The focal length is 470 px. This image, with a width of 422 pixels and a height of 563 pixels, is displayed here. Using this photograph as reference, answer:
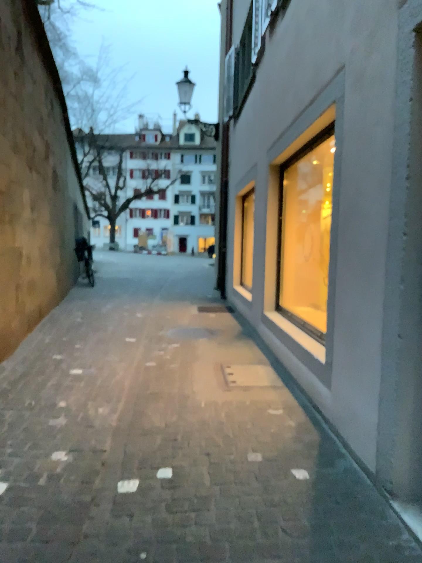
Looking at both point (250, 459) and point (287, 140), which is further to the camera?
point (287, 140)

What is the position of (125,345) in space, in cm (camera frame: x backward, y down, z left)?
(-490, 72, 88)

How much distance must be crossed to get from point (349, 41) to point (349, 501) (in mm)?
2406

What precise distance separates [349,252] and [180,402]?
64.3 inches

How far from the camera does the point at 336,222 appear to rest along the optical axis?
2836 mm

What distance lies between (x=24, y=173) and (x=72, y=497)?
12.2 feet

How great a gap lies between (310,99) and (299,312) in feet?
6.54

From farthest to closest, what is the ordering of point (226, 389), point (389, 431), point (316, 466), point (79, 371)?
point (79, 371), point (226, 389), point (316, 466), point (389, 431)

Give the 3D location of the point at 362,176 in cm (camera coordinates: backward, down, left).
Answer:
(-251, -53, -81)

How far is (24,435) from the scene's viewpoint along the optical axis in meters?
2.82

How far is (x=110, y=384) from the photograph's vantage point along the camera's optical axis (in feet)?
12.3

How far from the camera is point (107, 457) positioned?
2598mm

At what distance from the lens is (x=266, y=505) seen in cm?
213

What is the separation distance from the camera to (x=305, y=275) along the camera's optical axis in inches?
177

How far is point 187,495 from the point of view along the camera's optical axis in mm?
2227

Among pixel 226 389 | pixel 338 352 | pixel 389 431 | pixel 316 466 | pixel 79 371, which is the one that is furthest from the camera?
pixel 79 371

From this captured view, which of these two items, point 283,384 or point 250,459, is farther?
point 283,384

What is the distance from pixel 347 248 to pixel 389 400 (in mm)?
907

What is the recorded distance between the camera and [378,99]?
2297mm

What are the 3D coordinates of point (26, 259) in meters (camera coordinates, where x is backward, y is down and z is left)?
(-4.98, -0.17, 1.93)

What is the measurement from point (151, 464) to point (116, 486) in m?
0.26

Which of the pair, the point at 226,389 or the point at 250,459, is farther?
the point at 226,389

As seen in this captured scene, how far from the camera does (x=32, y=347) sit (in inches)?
184
